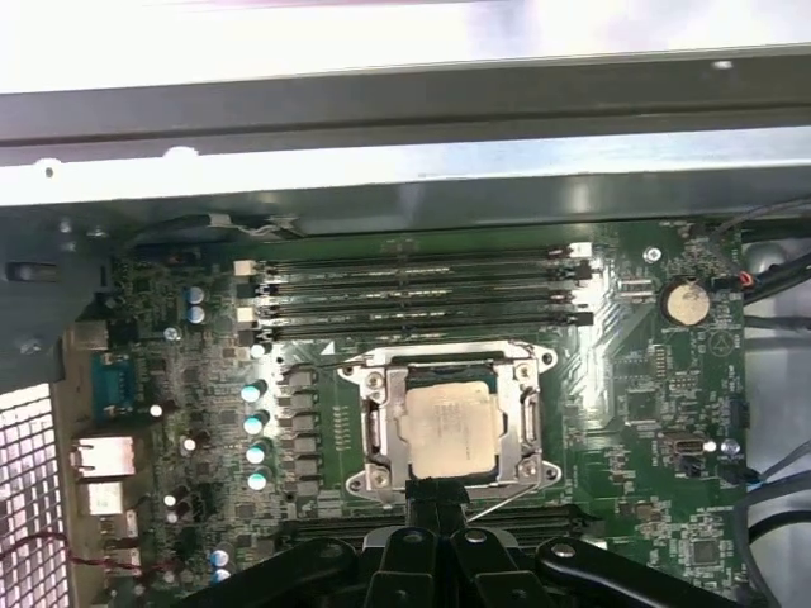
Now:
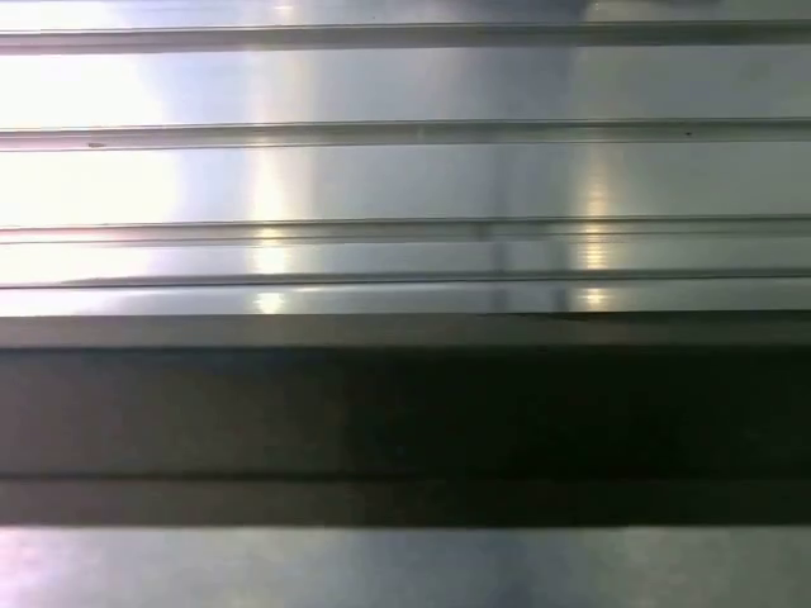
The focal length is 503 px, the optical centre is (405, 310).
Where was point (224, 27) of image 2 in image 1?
out of view
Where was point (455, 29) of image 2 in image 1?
out of view
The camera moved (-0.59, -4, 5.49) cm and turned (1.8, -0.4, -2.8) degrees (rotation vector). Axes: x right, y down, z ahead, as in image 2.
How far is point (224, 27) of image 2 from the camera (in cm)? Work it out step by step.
Match in image 1: out of view, so can't triangulate
Depth ~ 20.3 cm
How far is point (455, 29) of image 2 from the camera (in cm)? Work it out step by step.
Match in image 1: out of view, so can't triangulate
Depth ~ 20.5 cm
